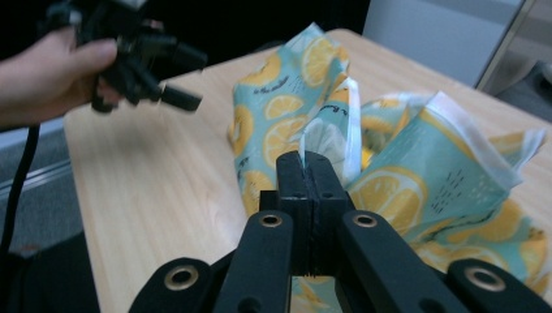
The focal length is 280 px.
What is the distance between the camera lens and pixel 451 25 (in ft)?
4.278

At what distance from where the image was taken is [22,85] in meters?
0.268

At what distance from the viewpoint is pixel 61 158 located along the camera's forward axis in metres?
1.253

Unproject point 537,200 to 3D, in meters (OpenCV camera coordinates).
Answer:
(0.294, 0.049, 0.316)

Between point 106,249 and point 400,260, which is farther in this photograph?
point 106,249

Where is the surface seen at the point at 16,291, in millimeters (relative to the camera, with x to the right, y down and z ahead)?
(-308, 160, 335)

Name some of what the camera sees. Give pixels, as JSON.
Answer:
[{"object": "cloth", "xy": [326, 131]}]

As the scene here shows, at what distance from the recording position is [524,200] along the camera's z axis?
316mm

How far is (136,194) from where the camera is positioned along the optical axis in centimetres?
33.0

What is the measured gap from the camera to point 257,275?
5.3 cm

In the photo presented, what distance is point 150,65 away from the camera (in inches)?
13.48

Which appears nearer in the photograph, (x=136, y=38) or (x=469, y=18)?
(x=136, y=38)

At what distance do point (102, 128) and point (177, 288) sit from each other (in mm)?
444

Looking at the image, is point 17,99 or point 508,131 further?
point 508,131

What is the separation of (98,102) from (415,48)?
1.569 meters

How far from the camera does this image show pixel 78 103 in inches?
12.93

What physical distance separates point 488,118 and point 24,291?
0.665 m

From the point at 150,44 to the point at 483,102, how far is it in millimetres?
498
